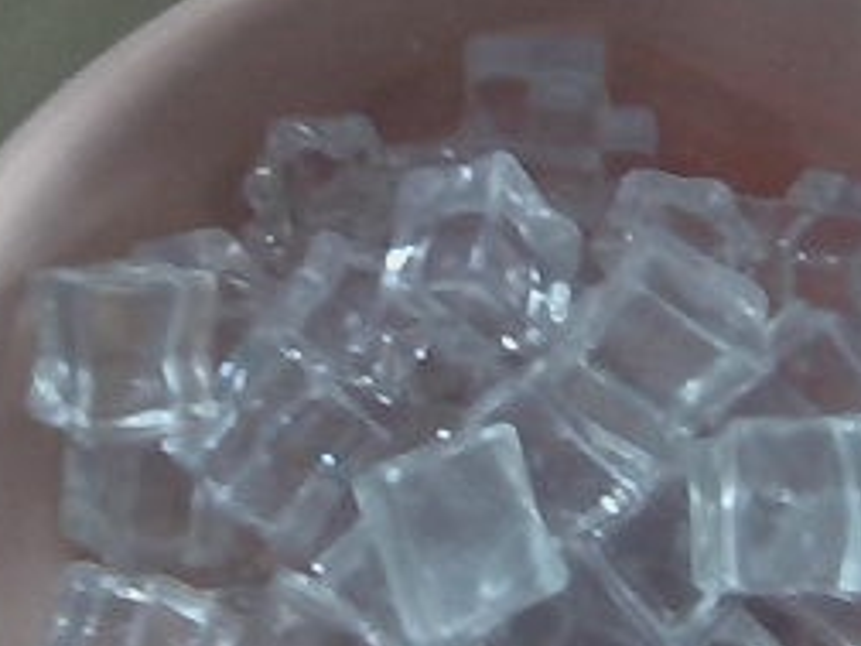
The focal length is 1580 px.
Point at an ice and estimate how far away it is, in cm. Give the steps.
Pixel: (784, 490)
Edges: (784, 417), (790, 591)
Span in the image = √((790 − 784)² + (591 − 417)²) = 174 px
Actual span ≈ 2.3 cm
Distance = focal length × actual span / span in the image = 1580 × 2.3 / 174 = 20.9 cm
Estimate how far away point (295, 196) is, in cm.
25.5
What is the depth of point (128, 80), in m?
0.216
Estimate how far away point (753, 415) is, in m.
0.229
